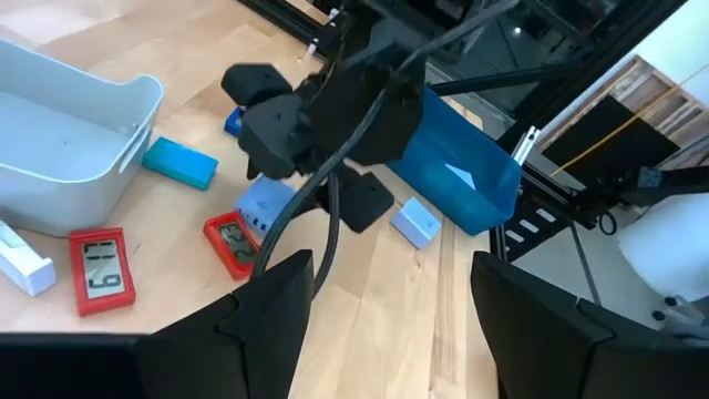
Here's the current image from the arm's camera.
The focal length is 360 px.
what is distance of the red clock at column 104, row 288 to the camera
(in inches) 10.3 inches.
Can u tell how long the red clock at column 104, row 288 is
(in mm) 63 millimeters.
